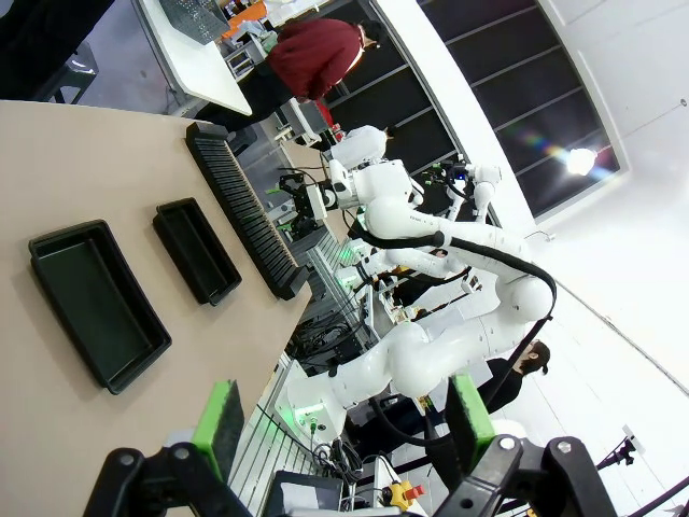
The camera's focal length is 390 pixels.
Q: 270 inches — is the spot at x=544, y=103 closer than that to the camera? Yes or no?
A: yes
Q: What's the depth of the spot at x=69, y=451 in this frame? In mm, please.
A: 277 millimeters
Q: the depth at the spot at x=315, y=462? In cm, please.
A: 95.1 centimeters
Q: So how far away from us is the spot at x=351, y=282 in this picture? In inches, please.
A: 84.9 inches
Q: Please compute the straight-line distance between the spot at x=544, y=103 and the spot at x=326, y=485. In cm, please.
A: 514.3 centimeters
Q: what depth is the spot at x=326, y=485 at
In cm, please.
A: 75.5 centimeters
